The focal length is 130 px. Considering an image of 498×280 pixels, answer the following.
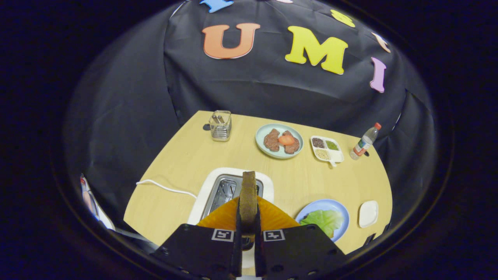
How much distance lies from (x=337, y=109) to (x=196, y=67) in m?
0.930

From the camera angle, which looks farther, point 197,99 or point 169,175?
point 197,99

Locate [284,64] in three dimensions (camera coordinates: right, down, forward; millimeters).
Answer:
(170, -477, 521)

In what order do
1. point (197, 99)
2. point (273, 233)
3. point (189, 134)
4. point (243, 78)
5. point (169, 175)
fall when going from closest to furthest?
point (273, 233) → point (169, 175) → point (189, 134) → point (243, 78) → point (197, 99)

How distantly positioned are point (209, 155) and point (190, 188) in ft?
0.520

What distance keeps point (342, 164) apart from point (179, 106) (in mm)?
1056

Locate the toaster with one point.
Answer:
(229,191)

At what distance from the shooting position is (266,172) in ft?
1.326

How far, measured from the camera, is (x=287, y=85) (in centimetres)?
60.7

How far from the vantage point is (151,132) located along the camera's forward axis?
2.028 ft

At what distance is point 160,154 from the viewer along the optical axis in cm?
41.5

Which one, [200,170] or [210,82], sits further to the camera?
[210,82]

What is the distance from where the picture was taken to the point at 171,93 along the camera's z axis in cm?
67.1

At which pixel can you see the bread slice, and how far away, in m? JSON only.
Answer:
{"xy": [247, 194], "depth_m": 0.118}

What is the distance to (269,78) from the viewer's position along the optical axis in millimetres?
590

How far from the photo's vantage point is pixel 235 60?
527 mm

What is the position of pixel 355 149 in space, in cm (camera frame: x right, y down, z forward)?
(49.9, 3.8, 45.2)

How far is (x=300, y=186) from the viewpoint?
0.367m

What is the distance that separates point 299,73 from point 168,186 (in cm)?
83.0
